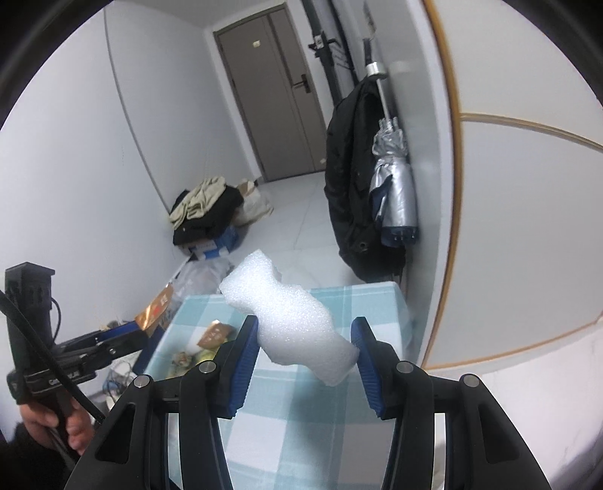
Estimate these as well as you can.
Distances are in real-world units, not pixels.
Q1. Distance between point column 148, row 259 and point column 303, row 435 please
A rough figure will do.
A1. 49 in

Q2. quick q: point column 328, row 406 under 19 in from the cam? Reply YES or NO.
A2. YES

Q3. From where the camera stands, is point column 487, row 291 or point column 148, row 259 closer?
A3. point column 487, row 291

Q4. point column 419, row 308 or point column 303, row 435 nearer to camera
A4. point column 303, row 435

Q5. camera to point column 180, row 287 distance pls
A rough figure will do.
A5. 41 in

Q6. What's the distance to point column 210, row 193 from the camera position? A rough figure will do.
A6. 48 in

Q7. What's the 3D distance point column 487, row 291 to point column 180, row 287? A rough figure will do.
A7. 48 in

